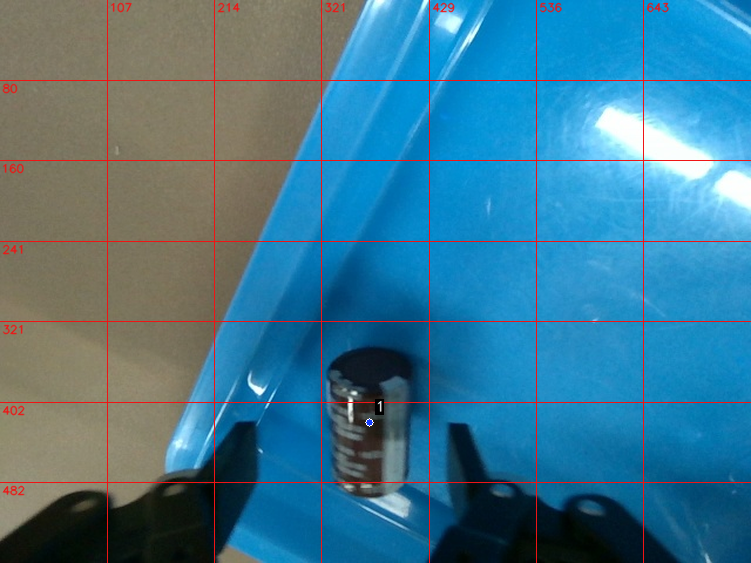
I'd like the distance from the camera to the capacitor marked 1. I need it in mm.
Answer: 143
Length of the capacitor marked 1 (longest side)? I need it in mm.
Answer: 51
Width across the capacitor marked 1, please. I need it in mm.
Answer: 26
